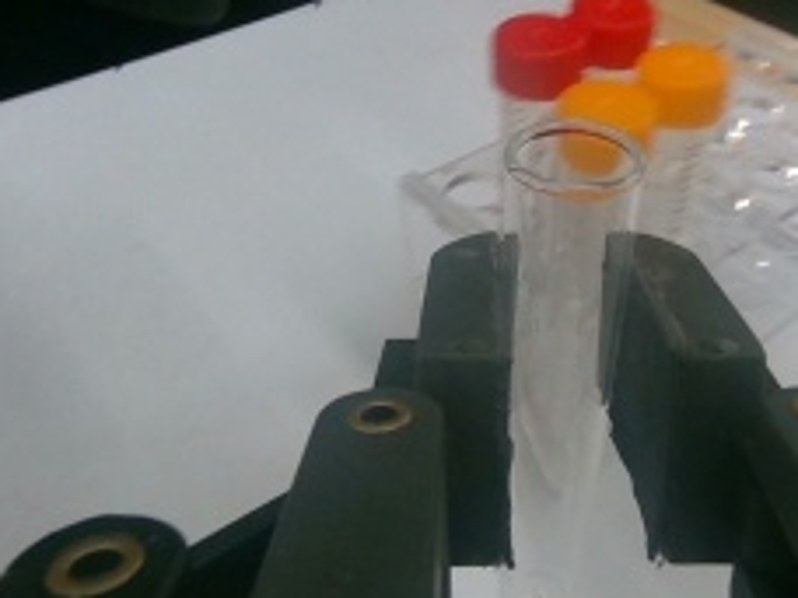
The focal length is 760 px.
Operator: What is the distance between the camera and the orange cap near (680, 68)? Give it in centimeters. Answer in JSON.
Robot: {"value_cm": 16.6}
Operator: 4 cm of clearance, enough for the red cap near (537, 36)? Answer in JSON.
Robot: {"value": true}
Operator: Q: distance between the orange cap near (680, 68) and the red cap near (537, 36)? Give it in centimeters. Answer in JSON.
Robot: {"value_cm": 3.2}
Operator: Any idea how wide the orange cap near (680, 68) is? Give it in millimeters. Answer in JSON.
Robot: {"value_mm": 18}
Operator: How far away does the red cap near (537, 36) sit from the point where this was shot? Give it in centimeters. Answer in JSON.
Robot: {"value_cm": 16.3}
